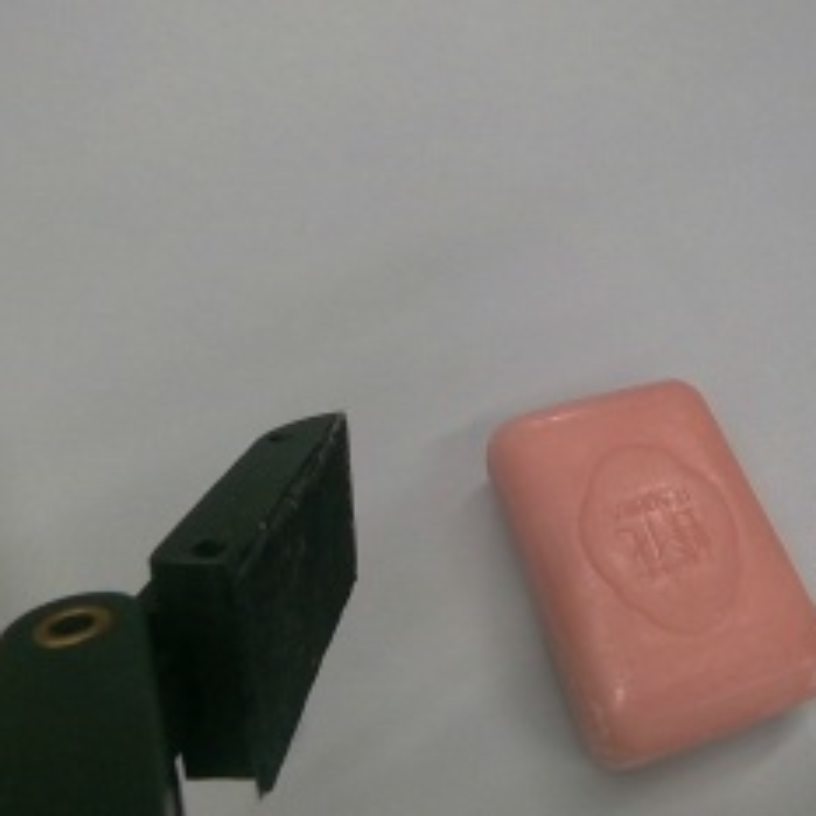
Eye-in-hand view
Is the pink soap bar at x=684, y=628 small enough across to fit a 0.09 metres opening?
yep
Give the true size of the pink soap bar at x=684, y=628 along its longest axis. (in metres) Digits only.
0.074
